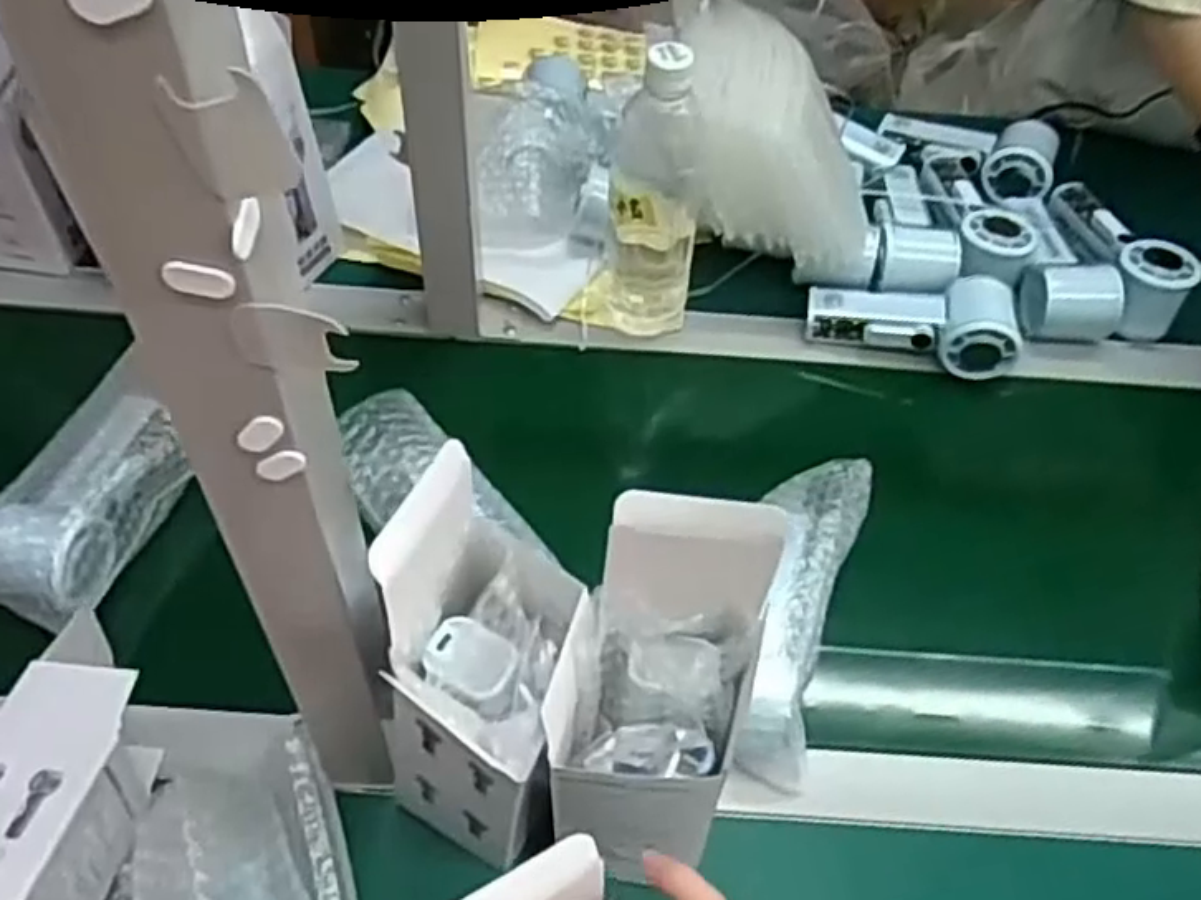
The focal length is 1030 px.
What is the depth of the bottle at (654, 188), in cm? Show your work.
Opposite edges: (652, 44), (652, 335)
Physical span ≈ 20.3 cm
Span in pixels = 335 - 44 = 291 px
Depth = focal length * physical span / span in pixels = 1030 * 20.3 / 291 = 71.9 cm
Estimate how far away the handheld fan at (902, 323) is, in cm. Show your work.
Opposite edges: (804, 327), (1019, 327)
Physical span ≈ 16.1 cm
Span in pixels = 1019 - 804 = 215 px
Depth = focal length * physical span / span in pixels = 1030 * 16.1 / 215 = 77.1 cm
